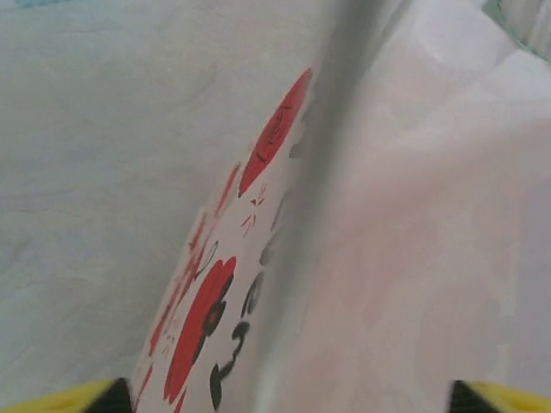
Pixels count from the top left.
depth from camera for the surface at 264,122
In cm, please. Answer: 46.1
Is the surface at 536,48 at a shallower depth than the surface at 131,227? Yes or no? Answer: Yes.
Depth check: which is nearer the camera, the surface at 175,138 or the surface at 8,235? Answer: surface at 8,235
